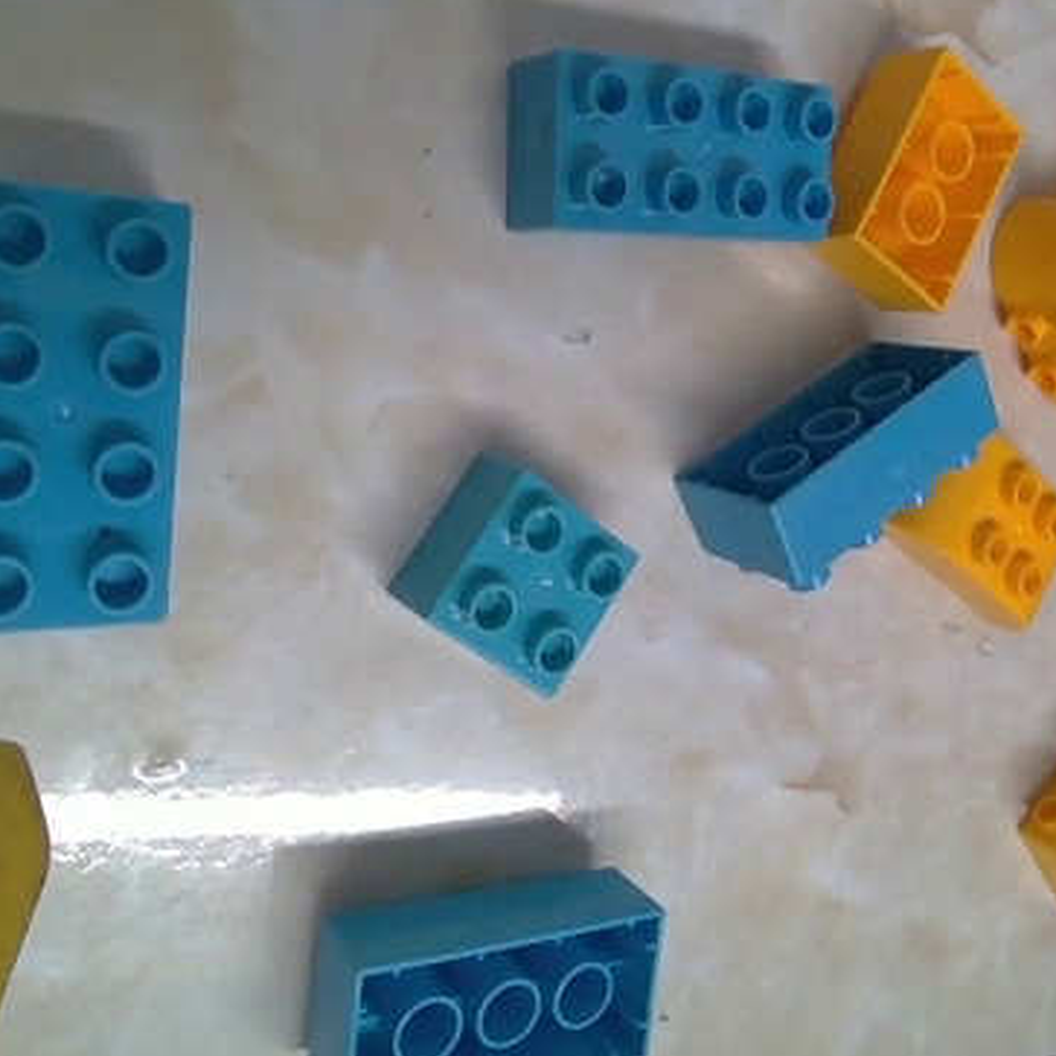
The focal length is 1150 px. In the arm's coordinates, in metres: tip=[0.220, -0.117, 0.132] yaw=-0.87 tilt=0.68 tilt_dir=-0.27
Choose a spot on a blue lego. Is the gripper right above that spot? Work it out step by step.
Blue lego: at (71, 280)
Going straight down, the gripper lands at: (216, 537)
Offset right in the image ≈ -0.025 m
Offset up in the image ≈ 0.043 m
Image right, in the arm's axes = (cos(yaw), sin(yaw)) = (cos(-0.87), sin(-0.87)) = (0.645, -0.764)
Image up, in the arm's axes = (-sin(yaw), cos(yaw)) = (0.764, 0.645)
Move = offset right × image right + offset up × image up = -0.025 × (0.645, -0.764) + 0.043 × (0.764, 0.645) = (0.017, 0.047) m
Goal = tip + move = (0.220, -0.117) + (0.017, 0.047) = (0.237, -0.070) m
Distance to move = √(0.017² + 0.047²) = 0.050 m
Lined up (within 0.02 m)? 0.050 ≥ 0.02, so no
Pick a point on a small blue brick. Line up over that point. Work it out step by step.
Small blue brick: at (510, 571)
Going straight down, the gripper lands at: (216, 537)
Offset right in the image ≈ 0.046 m
Offset up in the image ≈ -0.007 m
Image right, in the arm's axes = (cos(yaw), sin(yaw)) = (cos(-0.87), sin(-0.87)) = (0.645, -0.764)
Image up, in the arm's axes = (-sin(yaw), cos(yaw)) = (0.764, 0.645)
Move = offset right × image right + offset up × image up = 0.046 × (0.645, -0.764) + (-0.007) × (0.764, 0.645) = (0.024, -0.040) m
Goal = tip + move = (0.220, -0.117) + (0.024, -0.040) = (0.244, -0.157) m
Distance to move = √(0.024² + (-0.040)²) = 0.047 m
Lined up already (within 0.02 m)? 0.047 ≥ 0.02, so no
